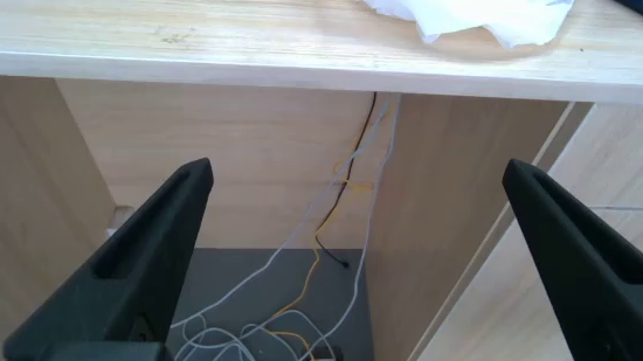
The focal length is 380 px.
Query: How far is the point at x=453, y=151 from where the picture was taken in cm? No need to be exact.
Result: 58
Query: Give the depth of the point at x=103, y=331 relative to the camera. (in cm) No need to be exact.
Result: 7
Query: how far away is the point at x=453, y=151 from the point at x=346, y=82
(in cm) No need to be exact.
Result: 36
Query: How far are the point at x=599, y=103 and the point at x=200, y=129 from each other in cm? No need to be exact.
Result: 81
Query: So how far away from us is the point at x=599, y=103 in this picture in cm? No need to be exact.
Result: 30
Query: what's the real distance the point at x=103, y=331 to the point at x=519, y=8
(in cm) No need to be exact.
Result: 37
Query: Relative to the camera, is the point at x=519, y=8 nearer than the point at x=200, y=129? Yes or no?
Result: Yes
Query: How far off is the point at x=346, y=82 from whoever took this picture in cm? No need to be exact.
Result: 27
